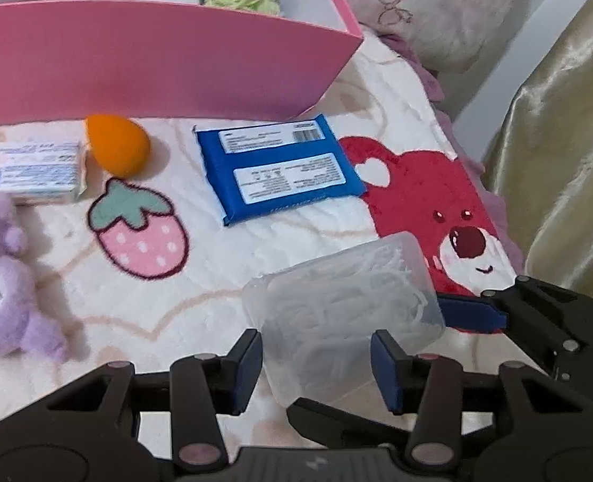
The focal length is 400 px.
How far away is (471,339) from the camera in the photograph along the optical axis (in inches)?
12.53

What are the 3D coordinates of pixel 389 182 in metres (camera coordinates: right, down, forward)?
(0.086, -0.055, 0.361)

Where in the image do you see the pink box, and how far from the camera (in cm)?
(161, 57), 23.5 cm

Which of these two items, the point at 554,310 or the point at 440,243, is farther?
the point at 440,243

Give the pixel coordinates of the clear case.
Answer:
(345, 315)

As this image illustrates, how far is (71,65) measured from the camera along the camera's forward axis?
21.1cm

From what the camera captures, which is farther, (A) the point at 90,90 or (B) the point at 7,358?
(A) the point at 90,90

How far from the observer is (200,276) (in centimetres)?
25.1

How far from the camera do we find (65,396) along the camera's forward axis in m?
0.07

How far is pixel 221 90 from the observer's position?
28.4cm

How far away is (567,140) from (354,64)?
1.436ft

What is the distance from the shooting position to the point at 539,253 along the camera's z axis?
69.0 centimetres

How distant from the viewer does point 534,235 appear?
694mm

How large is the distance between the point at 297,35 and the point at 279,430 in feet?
0.85

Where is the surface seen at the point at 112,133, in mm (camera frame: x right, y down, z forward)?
(-122, -71, 236)

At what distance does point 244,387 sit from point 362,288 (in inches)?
3.13

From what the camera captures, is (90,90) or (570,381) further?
(90,90)

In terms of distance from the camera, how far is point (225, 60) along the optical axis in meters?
0.26

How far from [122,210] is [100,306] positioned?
2.67 inches
